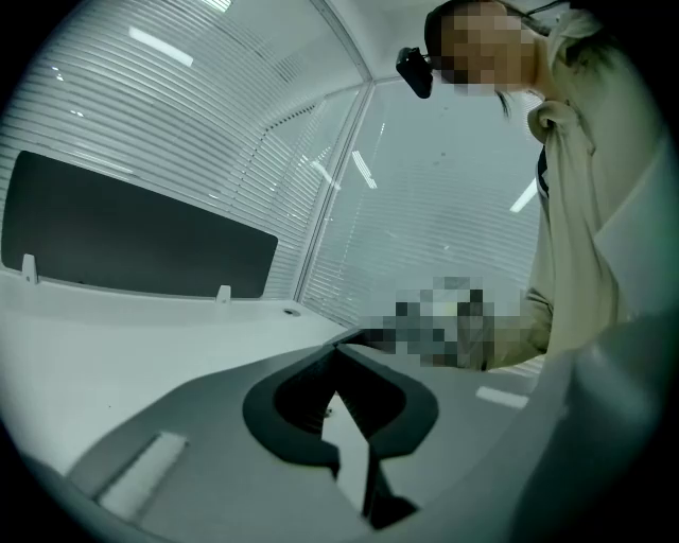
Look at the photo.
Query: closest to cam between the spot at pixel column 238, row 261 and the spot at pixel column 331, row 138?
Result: the spot at pixel column 238, row 261
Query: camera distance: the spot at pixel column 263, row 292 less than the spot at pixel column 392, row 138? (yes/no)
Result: yes
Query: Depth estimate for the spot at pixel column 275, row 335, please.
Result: 37.5 cm
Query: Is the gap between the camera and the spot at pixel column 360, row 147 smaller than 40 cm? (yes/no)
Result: no
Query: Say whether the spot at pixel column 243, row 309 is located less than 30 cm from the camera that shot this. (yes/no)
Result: no
